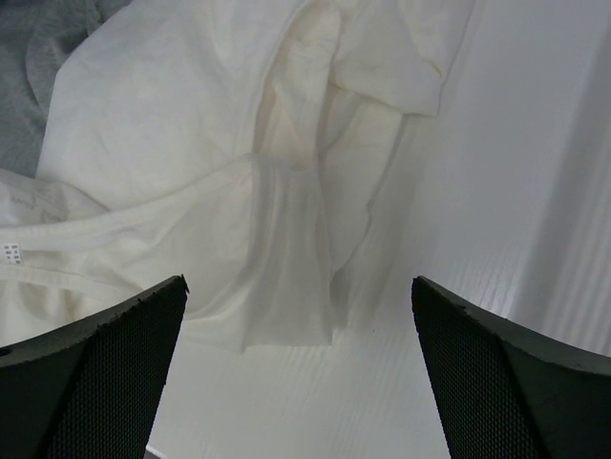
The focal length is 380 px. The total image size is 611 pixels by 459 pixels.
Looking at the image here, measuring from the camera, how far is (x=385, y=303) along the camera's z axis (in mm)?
241

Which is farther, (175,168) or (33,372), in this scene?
(175,168)

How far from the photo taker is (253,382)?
0.847 feet

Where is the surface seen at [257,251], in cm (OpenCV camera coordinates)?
(-2.9, 1.1, 22.3)

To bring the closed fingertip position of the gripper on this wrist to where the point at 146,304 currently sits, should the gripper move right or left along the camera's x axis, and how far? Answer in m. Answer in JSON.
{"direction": "left", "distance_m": 0.044}

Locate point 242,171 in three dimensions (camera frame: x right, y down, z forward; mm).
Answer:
(-38, -36, 224)

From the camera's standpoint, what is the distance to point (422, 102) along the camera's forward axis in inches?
9.51

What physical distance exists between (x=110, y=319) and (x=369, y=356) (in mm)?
181

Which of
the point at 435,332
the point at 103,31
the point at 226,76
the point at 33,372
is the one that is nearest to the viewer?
the point at 33,372

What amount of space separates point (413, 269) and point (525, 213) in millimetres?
74

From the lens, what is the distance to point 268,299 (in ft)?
0.770

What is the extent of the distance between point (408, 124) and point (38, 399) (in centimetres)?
23.4

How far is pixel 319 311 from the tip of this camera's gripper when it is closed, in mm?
105

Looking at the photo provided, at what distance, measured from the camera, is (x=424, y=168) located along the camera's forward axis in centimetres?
24.0

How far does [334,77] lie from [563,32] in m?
0.142

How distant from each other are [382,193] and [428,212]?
0.103 ft

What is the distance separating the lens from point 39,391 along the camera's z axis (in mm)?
67

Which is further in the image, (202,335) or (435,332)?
(202,335)

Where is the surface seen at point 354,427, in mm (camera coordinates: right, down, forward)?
(32, 127, 242)

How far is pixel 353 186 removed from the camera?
0.818 ft

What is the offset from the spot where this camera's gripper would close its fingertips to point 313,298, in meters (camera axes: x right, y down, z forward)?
(0.009, 0.024, 0.099)

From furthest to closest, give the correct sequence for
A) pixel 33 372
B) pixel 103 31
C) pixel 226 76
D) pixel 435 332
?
pixel 103 31 → pixel 226 76 → pixel 435 332 → pixel 33 372

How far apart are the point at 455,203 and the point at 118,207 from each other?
21.8 cm

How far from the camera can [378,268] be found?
24.3cm

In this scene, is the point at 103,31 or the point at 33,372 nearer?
the point at 33,372

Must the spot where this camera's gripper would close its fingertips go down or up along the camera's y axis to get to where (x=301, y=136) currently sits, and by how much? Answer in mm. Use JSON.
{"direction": "up", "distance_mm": 80}

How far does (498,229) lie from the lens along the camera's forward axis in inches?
8.97
